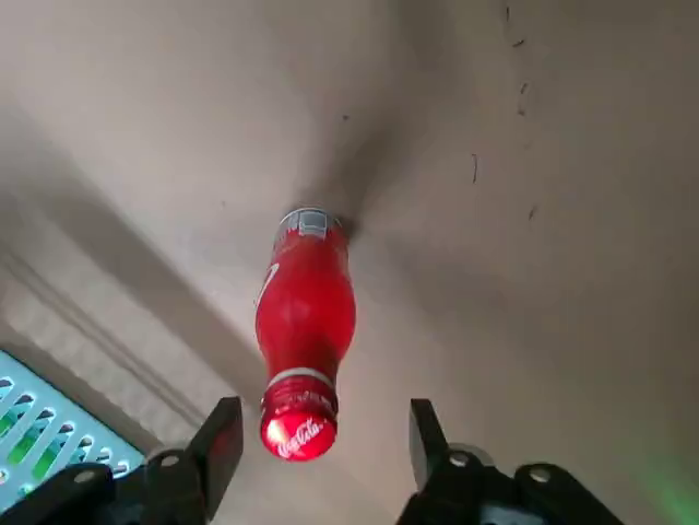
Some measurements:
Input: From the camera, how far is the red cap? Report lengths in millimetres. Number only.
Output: 147
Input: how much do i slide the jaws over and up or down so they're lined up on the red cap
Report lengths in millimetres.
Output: 10 left and 4 down
